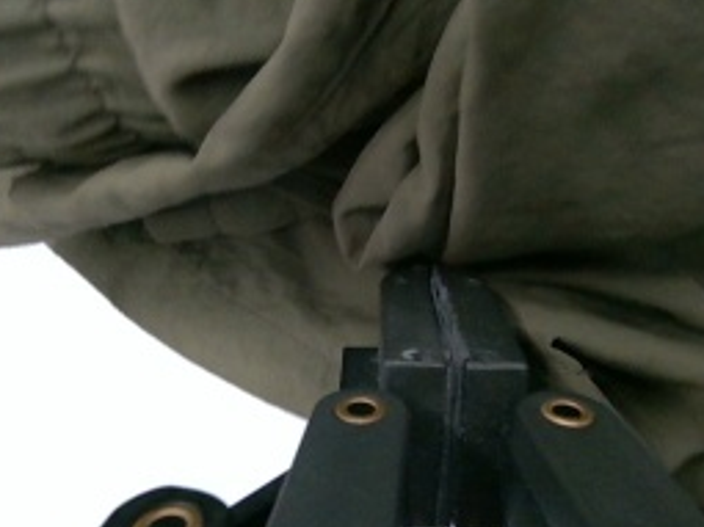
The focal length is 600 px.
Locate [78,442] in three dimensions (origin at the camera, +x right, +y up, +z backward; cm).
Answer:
(-6.5, -4.3, -14.5)

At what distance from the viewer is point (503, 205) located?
8.5 centimetres

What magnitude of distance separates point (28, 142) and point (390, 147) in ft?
0.21

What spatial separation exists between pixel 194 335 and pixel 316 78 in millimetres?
75

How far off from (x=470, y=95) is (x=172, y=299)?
0.09m

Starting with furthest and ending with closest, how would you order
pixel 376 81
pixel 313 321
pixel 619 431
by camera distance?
pixel 313 321, pixel 376 81, pixel 619 431

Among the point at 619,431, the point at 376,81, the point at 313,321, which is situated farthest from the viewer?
the point at 313,321

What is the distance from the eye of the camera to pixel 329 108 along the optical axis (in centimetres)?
8.8

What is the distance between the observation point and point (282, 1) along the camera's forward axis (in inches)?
3.42

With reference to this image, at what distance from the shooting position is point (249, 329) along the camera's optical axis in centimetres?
13.3

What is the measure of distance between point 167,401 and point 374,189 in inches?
3.32

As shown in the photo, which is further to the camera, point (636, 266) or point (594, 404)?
point (636, 266)

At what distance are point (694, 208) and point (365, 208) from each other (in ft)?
0.16

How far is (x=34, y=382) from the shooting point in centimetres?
15.5

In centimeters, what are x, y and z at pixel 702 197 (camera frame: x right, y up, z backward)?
(4.7, 0.9, -7.9)

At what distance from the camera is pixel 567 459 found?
60 mm

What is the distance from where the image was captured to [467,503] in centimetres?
8.0

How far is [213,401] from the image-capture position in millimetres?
140

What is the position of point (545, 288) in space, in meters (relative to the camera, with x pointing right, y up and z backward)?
(0.031, -0.004, -0.095)

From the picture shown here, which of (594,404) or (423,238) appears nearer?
(594,404)

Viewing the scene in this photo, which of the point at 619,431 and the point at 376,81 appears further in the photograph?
the point at 376,81

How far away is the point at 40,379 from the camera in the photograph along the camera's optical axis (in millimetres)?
155
